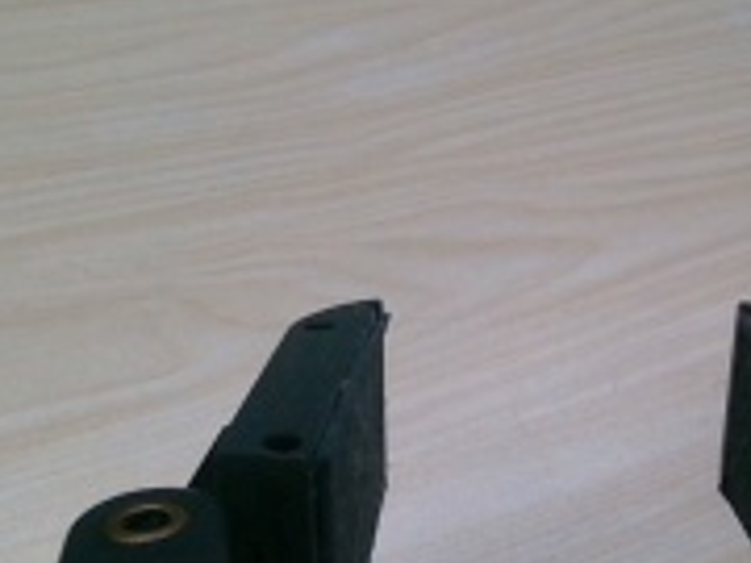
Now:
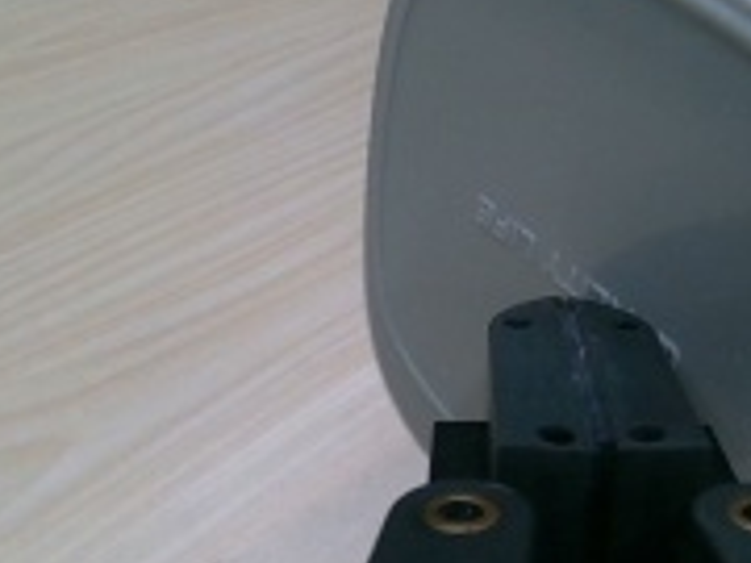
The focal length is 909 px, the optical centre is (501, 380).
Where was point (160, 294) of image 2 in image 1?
[672, 147]
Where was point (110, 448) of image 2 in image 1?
[636, 260]
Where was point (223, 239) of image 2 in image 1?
[724, 116]
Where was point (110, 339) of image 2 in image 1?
[631, 173]
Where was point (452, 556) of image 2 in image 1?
on the gripper
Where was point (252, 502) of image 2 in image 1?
out of view
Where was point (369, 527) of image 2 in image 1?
out of view
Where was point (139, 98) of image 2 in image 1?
out of view
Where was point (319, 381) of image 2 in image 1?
out of view
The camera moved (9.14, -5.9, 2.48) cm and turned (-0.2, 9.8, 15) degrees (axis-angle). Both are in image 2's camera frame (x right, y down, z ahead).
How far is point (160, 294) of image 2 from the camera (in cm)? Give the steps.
In image 1: (672, 147)
Lens distortion: small
Corrected for the turn = (672, 147) rotated by (0.2, -9.8, -15) degrees = (451, 131)
Shift in x = 451 - 160 = 291 px
Pixels from centre = 451 - 501 = -50 px
Depth = (focal length * move right - pixels from centre * move ahead) / shift = (909 * 9.14 - (-50) * 2.48) / 291 = (8308.26 - (-124)) / 291 = 8432.26 / 291 = 29.0 cm
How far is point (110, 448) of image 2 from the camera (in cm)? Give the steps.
In image 1: (636, 260)
Lens distortion: small
Corrected for the turn = (636, 260) rotated by (0.2, -9.8, -15) degrees = (446, 247)
Shift in x = 446 - 110 = 336 px
Pixels from centre = 446 - 501 = -55 px
Depth = (focal length * move right - pixels from centre * move ahead) / shift = (909 * 9.14 - (-55) * 2.48) / 336 = (8308.26 - (-136.4)) / 336 = 8444.66 / 336 = 25.1 cm
